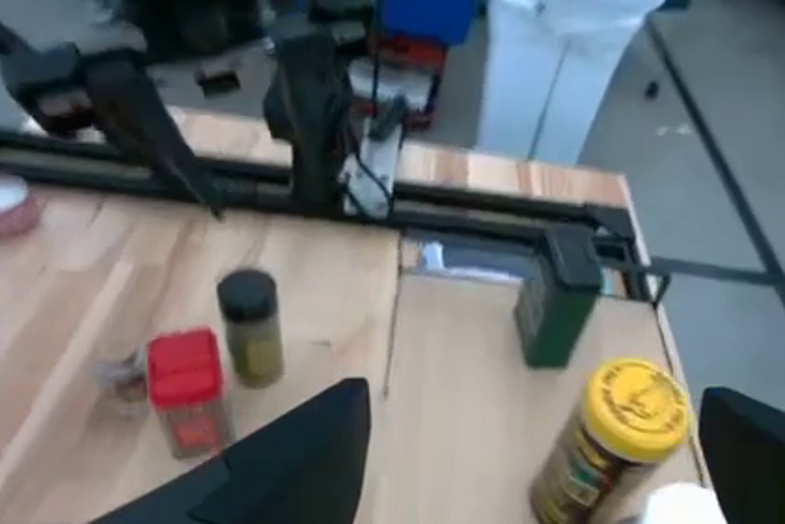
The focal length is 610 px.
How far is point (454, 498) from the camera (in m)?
0.335
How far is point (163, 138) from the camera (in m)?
0.297
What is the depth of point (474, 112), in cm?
225.9
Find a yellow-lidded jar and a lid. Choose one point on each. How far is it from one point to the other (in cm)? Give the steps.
Yellow-lidded jar: pixel (621, 435), depth ≈ 25.4 cm
Lid: pixel (638, 403), depth ≈ 26.4 cm
Difference in the image plane ≈ 1.5 cm
Depth difference = 26.4 − 25.4 = 1.0 cm
Distance = √(difference in the image plane² + depth difference²) = √(1.5² + 1.0²) = 1.8 cm
